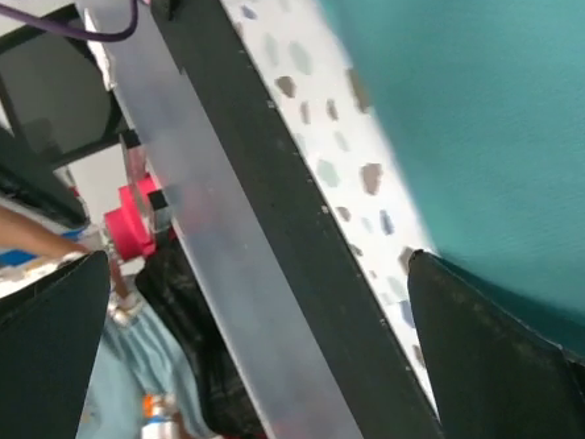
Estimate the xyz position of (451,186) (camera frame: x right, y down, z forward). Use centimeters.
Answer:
(3.8, -0.8, 12.5)

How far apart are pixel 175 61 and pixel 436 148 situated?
0.344 metres

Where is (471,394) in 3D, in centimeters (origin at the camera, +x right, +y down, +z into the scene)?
(3.7, 3.7, 11.2)

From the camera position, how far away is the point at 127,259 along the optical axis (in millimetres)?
1052

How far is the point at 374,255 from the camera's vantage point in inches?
9.94

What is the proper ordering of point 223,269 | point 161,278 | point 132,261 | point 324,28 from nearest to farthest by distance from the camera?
point 324,28, point 223,269, point 161,278, point 132,261

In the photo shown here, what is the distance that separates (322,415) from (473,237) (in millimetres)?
361

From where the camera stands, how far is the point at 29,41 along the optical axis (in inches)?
55.41

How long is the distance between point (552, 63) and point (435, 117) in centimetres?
3.1

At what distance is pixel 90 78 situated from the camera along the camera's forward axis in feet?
4.644

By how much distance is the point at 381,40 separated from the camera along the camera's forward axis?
0.414 feet

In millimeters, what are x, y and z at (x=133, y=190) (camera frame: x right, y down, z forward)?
(-304, -55, 974)

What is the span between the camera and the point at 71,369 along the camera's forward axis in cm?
11.8

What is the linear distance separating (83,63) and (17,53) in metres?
0.197

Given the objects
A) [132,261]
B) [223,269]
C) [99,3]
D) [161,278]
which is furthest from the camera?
[132,261]

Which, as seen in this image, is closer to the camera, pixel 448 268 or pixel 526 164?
pixel 526 164

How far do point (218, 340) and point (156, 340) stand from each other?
12.6cm

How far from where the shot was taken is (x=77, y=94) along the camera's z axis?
1420 mm

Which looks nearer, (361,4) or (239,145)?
(361,4)

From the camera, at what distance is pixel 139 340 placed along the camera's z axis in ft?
3.324

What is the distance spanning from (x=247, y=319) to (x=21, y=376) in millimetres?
487

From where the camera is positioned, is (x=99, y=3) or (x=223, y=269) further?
(x=99, y=3)

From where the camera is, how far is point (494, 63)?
0.101 m
